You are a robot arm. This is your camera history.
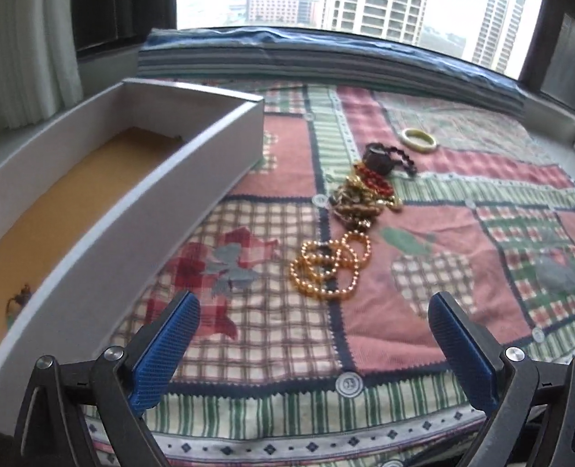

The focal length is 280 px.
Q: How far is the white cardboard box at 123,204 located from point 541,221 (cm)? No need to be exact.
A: 63
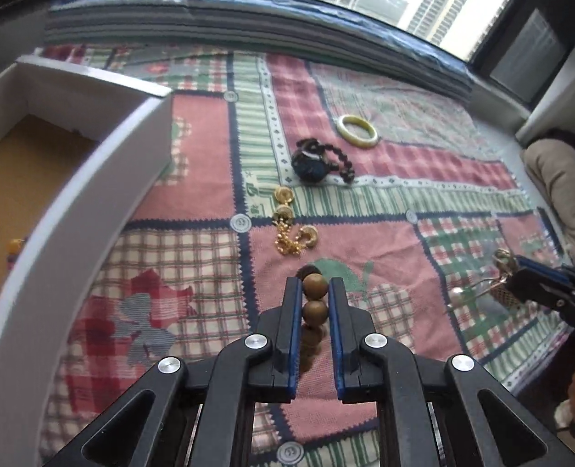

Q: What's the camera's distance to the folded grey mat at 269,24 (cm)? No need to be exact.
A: 49
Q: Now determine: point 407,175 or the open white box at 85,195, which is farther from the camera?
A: point 407,175
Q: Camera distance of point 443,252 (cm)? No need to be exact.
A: 37
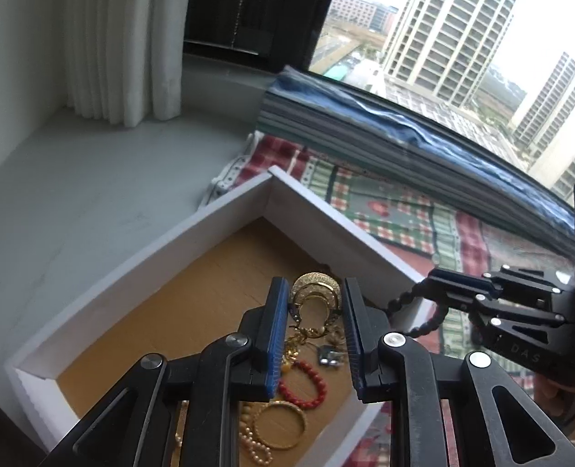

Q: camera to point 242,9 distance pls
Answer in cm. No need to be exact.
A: 55
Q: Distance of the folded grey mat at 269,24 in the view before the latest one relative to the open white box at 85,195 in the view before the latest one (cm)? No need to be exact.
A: 53
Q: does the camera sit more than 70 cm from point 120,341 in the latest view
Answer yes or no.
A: no
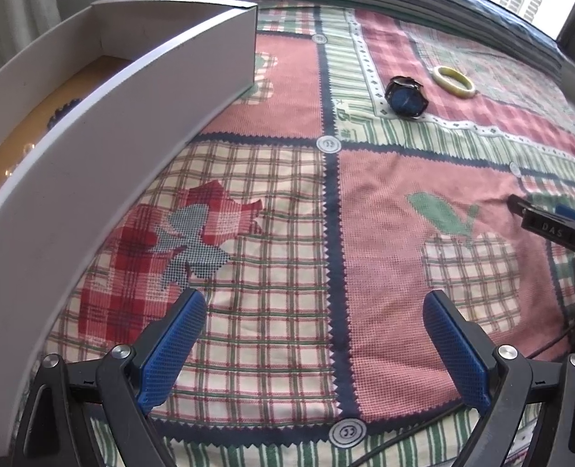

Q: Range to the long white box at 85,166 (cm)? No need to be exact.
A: 14
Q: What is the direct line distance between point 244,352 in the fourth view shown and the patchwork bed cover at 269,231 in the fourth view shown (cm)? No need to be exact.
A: 9
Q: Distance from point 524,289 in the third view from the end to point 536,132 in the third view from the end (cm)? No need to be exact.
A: 120
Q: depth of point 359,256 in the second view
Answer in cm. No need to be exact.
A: 33
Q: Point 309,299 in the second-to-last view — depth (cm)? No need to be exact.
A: 12
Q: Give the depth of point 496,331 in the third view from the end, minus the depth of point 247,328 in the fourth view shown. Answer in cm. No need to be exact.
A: 14
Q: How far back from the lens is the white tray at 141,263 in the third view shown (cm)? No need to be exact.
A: 30
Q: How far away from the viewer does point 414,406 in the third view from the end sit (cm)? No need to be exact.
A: 5
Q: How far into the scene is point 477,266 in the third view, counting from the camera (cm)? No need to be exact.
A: 55
